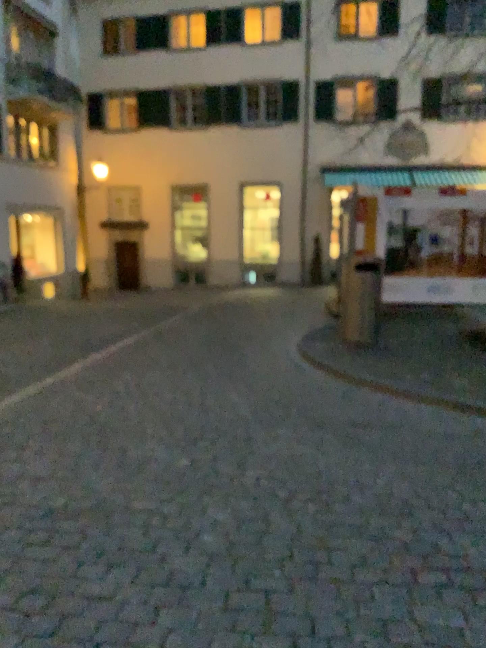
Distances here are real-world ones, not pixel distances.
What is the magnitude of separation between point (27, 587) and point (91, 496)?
2.68ft

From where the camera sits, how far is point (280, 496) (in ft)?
10.2

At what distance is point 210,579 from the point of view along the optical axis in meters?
2.31

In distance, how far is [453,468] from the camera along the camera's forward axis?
3.48 m

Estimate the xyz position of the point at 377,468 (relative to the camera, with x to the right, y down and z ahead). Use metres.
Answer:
(0.85, 0.96, 3.47)

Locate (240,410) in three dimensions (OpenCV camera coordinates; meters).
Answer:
(-0.01, 0.78, 4.62)

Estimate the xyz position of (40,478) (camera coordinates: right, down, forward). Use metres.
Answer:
(-1.22, 0.98, 3.32)

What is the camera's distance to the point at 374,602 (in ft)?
7.13

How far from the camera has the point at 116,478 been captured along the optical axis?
3307 millimetres

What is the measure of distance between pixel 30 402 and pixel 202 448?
197 centimetres

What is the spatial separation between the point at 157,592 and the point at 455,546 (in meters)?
1.38

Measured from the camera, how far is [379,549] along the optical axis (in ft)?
8.34

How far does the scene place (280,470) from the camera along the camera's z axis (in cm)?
344

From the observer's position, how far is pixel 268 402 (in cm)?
481

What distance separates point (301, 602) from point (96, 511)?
1.25 meters

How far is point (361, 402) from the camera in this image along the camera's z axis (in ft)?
15.8

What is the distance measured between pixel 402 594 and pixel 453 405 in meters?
2.75
